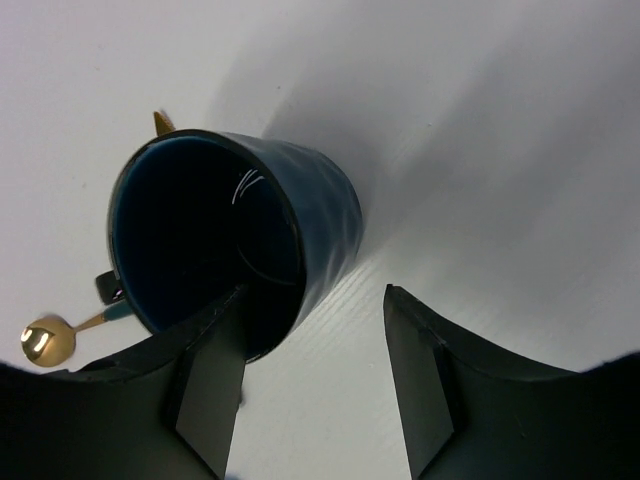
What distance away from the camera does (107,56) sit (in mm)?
248

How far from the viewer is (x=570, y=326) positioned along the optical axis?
17.6 cm

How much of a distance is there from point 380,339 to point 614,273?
11.1 cm

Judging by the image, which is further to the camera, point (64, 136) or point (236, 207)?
point (64, 136)

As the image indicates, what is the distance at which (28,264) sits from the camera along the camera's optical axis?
317 millimetres

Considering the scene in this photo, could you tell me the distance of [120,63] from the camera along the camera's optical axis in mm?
245

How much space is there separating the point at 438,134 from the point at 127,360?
0.521 ft

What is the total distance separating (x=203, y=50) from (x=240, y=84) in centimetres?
3.1

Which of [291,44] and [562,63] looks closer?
[562,63]

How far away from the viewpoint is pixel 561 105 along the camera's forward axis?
6.38 inches

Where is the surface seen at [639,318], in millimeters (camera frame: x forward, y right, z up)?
(165, 137, -34)

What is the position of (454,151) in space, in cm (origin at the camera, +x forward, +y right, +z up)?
(18.1, 6.4, 4.0)

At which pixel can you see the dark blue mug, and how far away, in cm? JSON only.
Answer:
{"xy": [241, 241], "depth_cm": 19.6}

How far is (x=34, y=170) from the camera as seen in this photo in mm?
294

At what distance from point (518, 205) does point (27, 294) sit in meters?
0.37

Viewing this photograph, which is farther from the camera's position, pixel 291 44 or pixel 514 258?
pixel 291 44

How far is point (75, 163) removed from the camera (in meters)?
0.28

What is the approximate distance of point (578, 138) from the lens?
16.2 centimetres
